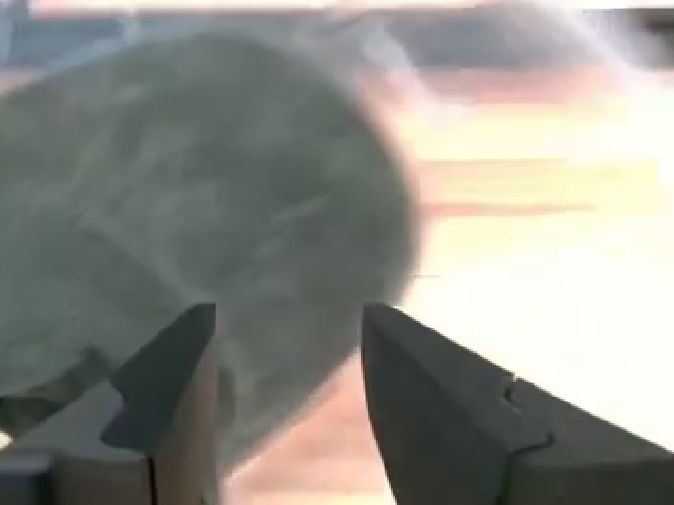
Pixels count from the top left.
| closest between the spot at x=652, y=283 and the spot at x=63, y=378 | spot at x=63, y=378 |
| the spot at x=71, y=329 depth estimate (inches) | 5.6 |
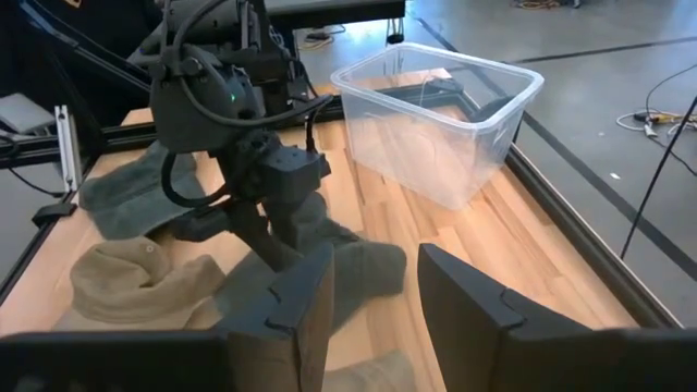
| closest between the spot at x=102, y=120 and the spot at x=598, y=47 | spot at x=102, y=120 |
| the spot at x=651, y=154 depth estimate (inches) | 75.1 |
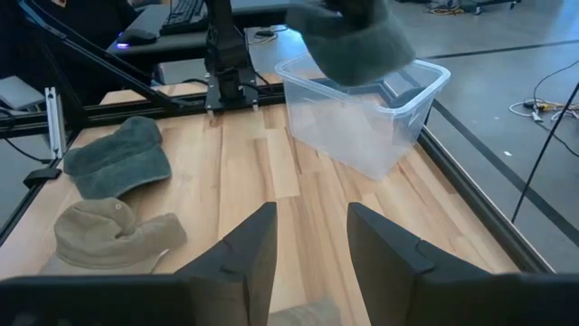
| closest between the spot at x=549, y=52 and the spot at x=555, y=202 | spot at x=555, y=202 |
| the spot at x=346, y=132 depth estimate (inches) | 19.0 |
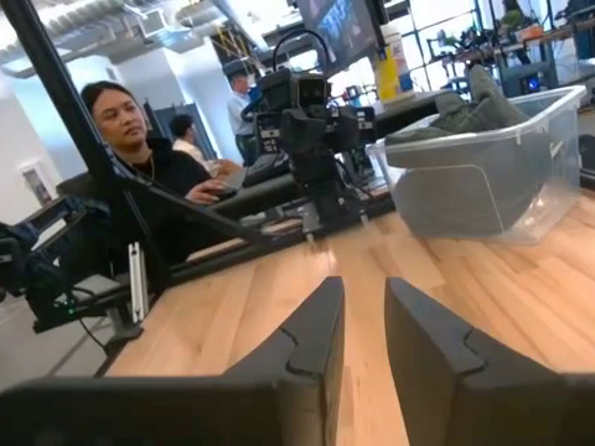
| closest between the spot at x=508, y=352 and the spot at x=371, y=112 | spot at x=508, y=352 |
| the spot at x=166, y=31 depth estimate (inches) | 203.2 |
